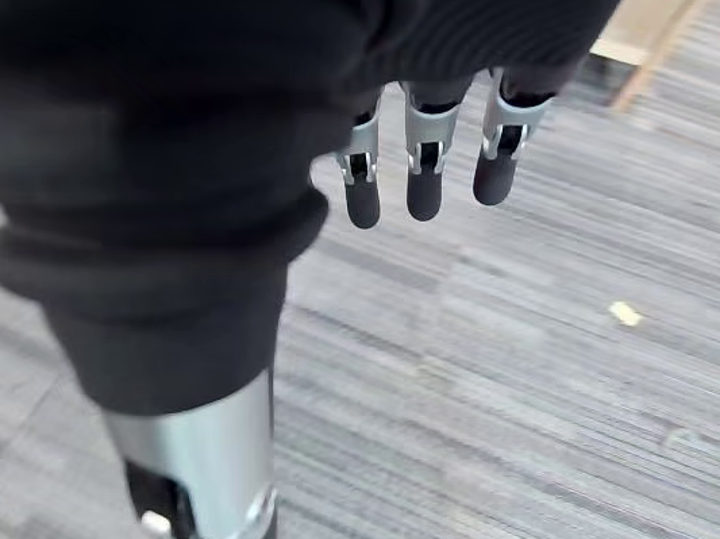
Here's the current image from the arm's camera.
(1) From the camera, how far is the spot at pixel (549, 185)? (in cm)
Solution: 87.2 cm
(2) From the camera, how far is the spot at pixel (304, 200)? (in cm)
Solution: 6.7 cm
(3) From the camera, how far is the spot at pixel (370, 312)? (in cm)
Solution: 72.5 cm
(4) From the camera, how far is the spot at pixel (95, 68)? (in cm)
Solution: 4.5 cm
